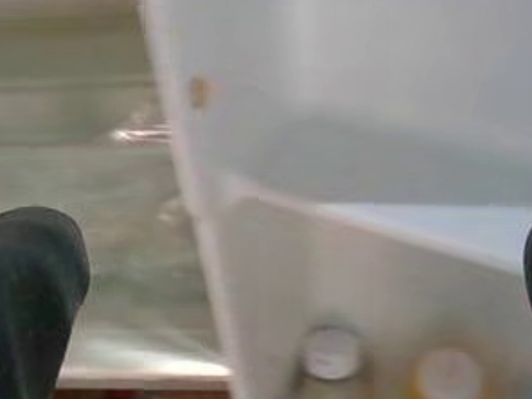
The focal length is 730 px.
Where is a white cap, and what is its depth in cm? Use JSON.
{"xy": [333, 354], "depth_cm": 51.2}
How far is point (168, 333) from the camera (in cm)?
78.7
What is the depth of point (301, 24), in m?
0.347
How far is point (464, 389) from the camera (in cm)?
46.3
